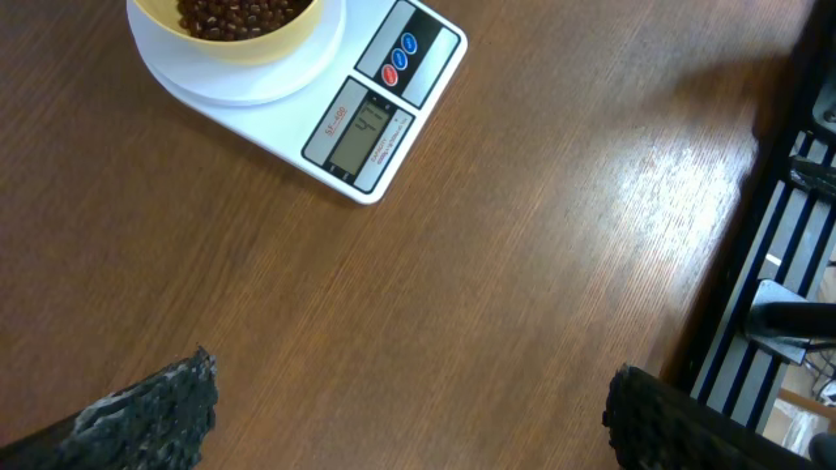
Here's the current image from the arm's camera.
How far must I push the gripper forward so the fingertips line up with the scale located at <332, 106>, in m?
0.235
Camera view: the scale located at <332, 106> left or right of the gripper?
left
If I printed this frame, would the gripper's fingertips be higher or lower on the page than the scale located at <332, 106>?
lower
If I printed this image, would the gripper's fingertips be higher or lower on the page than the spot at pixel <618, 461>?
higher
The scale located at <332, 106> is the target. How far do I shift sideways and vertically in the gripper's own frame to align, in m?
left: 0.060 and up: 0.023
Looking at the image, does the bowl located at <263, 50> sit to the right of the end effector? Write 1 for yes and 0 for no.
0
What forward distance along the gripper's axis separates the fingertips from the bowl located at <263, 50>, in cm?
20.3
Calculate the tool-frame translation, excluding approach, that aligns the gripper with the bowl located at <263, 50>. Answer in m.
left: 0.092 and up: 0.061
